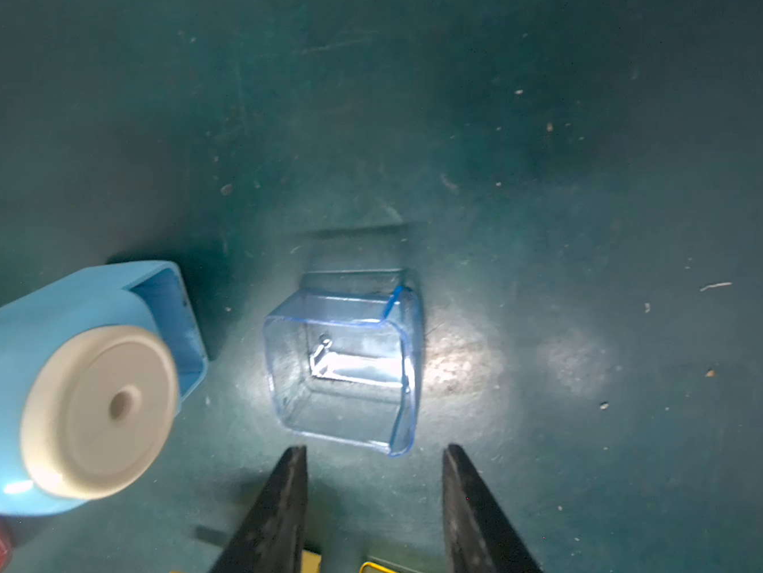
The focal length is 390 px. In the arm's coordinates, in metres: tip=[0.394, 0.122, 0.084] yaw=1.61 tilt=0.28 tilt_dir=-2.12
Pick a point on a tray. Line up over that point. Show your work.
Tray: at (345, 361)
Going straight down, the gripper lands at: (398, 334)
Gap right in the picture ≈ -0.024 m
Gap up in the picture ≈ -0.020 m
Picture right, in the arm's axes = (cos(yaw), sin(yaw)) = (cos(1.61), sin(1.61)) = (-0.039, 0.999)
Picture up, in the arm's axes = (-sin(yaw), cos(yaw)) = (-0.999, -0.039)
Move = gap right × picture right + gap up × picture up = -0.024 × (-0.039, 0.999) + (-0.020) × (-0.999, -0.039) = (0.021, -0.023) m
New position = tip + move = (0.394, 0.122) + (0.021, -0.023) = (0.415, 0.099) m
Length of the move = √(0.021² + (-0.023)²) = 0.031 m
Lined up already (within 0.02 m)? 0.031 ≥ 0.02, so no
